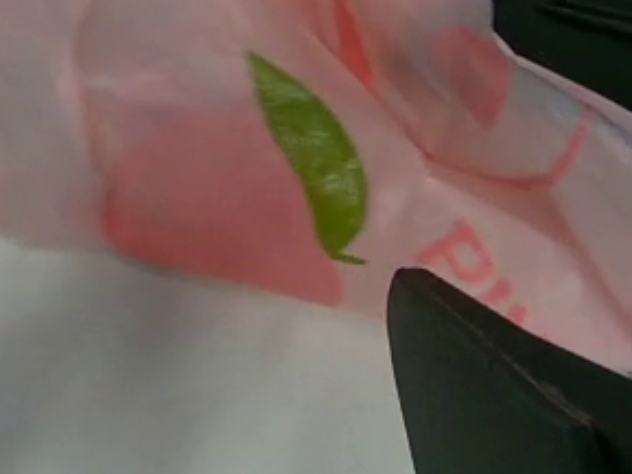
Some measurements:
Question: Say which is nearer to the lens: point (438, 378) or point (7, 182).
A: point (7, 182)
B: point (438, 378)
Answer: B

Question: depth of point (274, 354)
A: 44.7 centimeters
B: 23.5 centimeters
Answer: B

Question: Point (451, 411) — depth?
A: 12.4 centimeters
B: 53.1 centimeters
C: 20.2 centimeters
D: 32.7 centimeters
Answer: A

